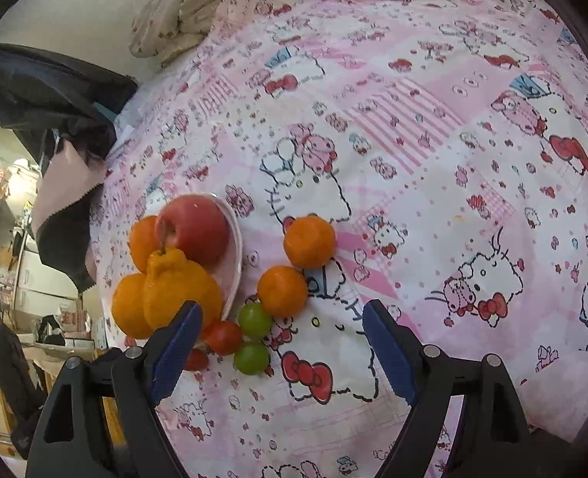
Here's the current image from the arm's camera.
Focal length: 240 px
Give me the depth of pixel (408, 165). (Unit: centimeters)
~18.5 centimeters

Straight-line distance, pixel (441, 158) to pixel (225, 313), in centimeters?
~24.0 centimeters

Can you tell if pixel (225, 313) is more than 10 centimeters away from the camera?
Yes

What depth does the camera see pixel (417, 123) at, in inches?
~7.3 inches

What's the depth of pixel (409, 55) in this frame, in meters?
~0.204 meters

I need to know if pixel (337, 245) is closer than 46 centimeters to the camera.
Yes

